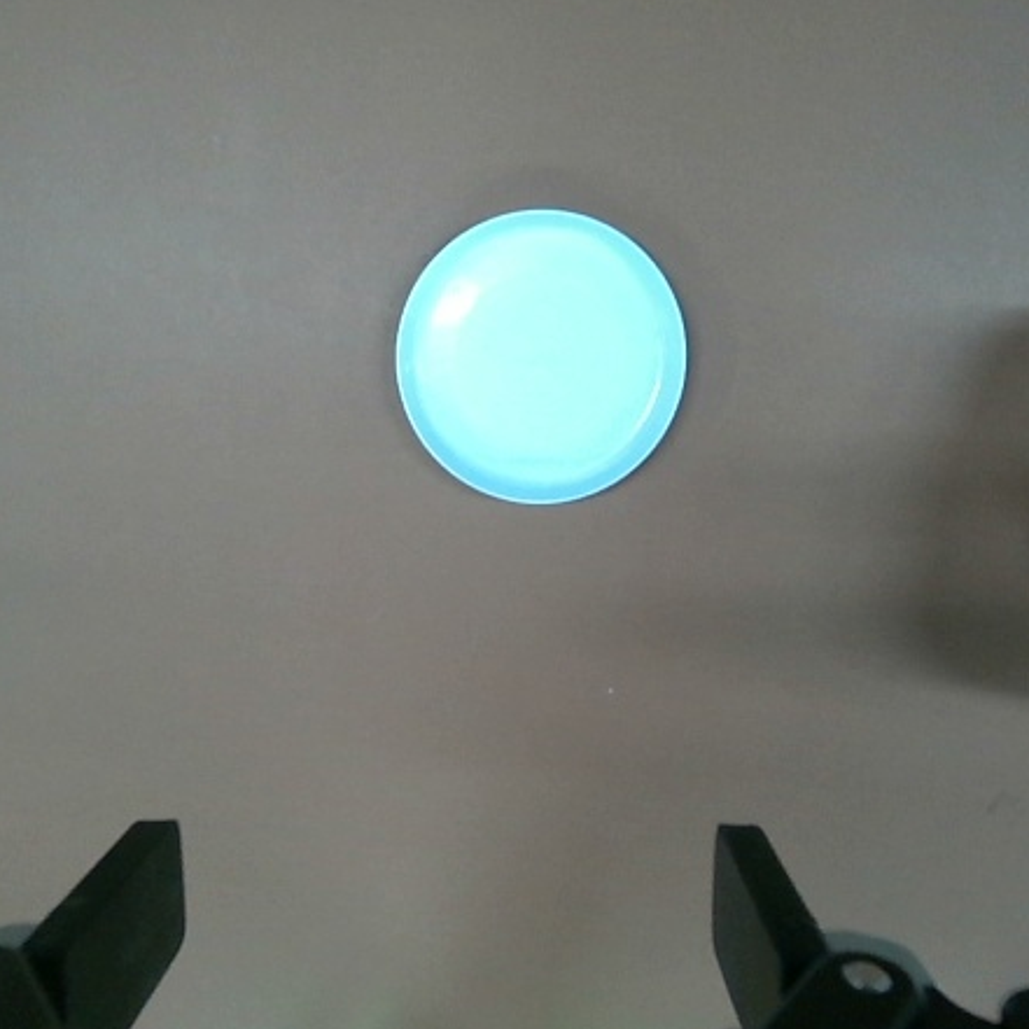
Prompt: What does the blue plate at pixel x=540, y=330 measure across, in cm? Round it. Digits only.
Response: 18

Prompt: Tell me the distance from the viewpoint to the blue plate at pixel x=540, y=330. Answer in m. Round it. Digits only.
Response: 0.58

